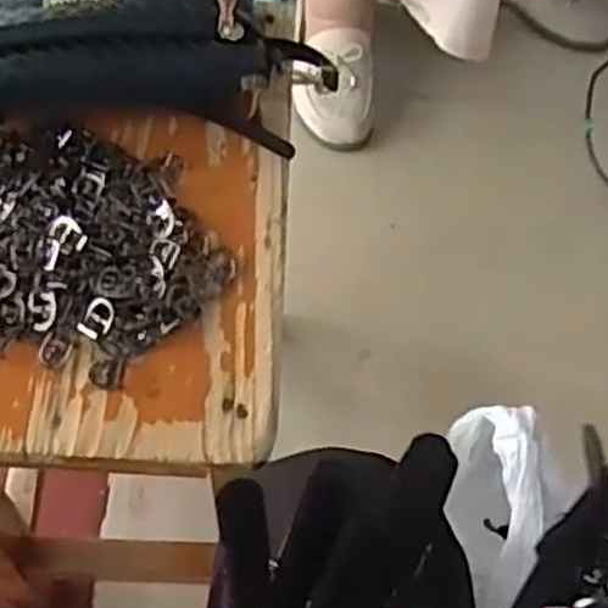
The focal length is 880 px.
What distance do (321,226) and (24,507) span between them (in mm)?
441

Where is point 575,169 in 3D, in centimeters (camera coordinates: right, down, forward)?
(31.0, -15.2, 106.2)

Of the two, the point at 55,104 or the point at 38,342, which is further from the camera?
the point at 55,104

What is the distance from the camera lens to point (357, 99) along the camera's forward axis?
3.431ft

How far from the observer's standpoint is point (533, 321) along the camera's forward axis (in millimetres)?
1007

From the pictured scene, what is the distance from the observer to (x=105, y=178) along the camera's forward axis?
508mm

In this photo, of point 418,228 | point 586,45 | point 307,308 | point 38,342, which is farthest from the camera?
point 586,45

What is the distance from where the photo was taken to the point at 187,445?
1.428ft

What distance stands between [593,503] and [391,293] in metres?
0.66

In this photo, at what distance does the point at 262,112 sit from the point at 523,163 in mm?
598

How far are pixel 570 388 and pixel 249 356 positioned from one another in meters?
0.61

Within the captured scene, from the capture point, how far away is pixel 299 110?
103.6 cm

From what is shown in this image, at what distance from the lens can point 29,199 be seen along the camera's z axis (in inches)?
19.51

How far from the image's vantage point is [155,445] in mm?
434

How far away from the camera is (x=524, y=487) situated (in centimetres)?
42.2

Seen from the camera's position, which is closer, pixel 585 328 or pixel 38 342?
pixel 38 342

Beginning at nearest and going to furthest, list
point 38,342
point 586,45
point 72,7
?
point 38,342 < point 72,7 < point 586,45

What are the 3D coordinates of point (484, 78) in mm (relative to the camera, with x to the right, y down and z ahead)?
(214, -269, 1113)

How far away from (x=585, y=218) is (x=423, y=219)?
0.18 metres

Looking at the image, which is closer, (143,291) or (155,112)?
(143,291)

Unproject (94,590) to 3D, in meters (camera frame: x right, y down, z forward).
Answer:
(-0.189, 0.259, 0.766)

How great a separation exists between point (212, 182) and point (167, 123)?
2.15 inches

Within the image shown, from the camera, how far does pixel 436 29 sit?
88.3cm
